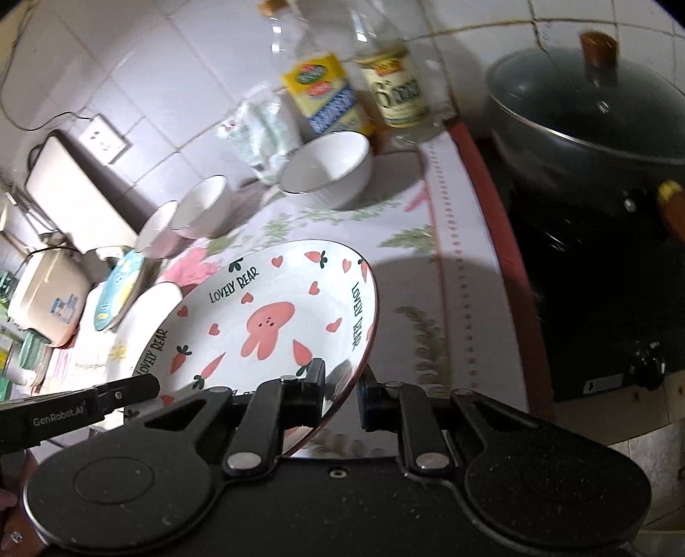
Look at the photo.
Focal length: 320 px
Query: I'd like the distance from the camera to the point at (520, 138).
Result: 20.7 cm
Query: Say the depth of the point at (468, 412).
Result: 7.6 cm
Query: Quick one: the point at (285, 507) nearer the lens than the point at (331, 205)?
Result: yes
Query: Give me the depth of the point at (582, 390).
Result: 23.6 cm
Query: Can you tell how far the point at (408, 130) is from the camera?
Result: 37.0 cm
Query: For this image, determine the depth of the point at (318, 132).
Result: 38.5 cm
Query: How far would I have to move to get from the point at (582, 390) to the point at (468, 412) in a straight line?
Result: 26.8 cm
